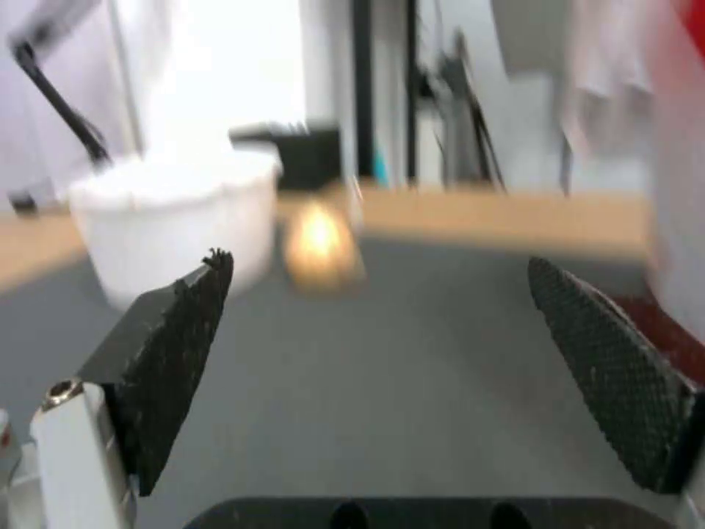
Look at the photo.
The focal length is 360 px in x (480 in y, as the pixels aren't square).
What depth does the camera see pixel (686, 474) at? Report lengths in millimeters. approx. 72 millimeters
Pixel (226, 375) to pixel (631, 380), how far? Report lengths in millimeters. approx. 253 millimeters
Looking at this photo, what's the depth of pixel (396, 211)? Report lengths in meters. approx. 0.592 meters
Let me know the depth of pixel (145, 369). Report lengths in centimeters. approx. 7.5 centimeters
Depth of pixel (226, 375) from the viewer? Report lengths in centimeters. approx. 27.1 centimeters
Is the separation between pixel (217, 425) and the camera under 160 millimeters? no
